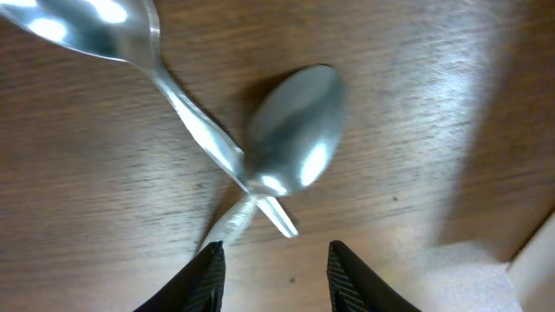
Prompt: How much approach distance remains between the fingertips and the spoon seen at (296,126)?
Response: about 1.0 centimeters

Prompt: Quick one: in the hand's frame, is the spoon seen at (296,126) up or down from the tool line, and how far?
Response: 4.2 centimeters up

